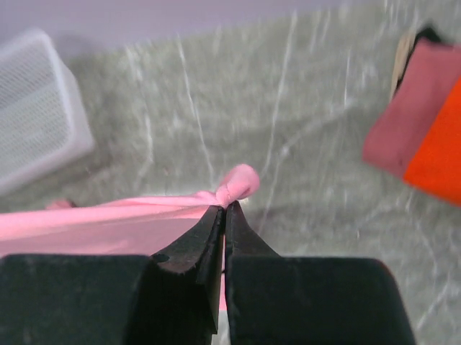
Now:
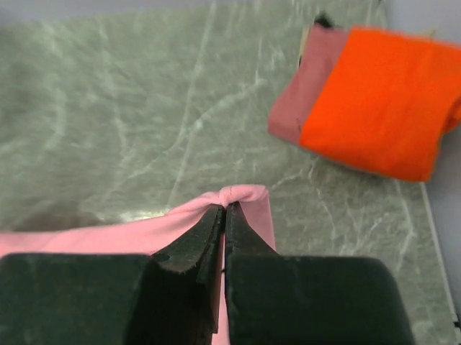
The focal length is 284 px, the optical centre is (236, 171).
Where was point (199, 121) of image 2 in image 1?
[285, 147]
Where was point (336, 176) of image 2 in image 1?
[437, 207]
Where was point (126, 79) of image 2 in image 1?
[209, 103]
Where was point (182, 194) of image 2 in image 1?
[272, 222]
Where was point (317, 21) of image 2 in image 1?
[422, 34]
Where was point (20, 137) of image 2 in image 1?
[116, 164]
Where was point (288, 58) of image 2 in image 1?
[381, 73]
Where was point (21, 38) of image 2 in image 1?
[109, 66]
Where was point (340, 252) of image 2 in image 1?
[443, 291]
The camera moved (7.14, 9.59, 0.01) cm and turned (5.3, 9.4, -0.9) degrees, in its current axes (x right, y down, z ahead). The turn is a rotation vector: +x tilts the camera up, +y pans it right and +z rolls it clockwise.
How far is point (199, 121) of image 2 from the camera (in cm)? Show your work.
Match in image 1: (285, 147)
Lens distortion: small
Without the rotation = (285, 147) rotated by (-5.3, -9.4, 0.9) degrees = (238, 174)
Shift in y = 174 - 121 = 53 px
Pixels from centre = 174 - 171 = 3 px
Depth = (focal length * move down - pixels from centre * move ahead) / shift = (284 * 9.59 - 3 * 0.01) / 53 = (2723.56 - 0.03) / 53 = 2723.53 / 53 = 51.4 cm
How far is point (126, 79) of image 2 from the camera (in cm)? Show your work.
Match in image 1: (209, 103)
Lens distortion: small
Without the rotation = (209, 103) rotated by (-5.3, -9.4, 0.9) degrees = (163, 128)
Shift in y = 128 - 79 = 49 px
Pixels from centre = 128 - 171 = -43 px
Depth = (focal length * move down - pixels from centre * move ahead) / shift = (284 * 9.59 - (-43) * 0.01) / 49 = (2723.56 - (-0.43)) / 49 = 2723.99 / 49 = 55.6 cm
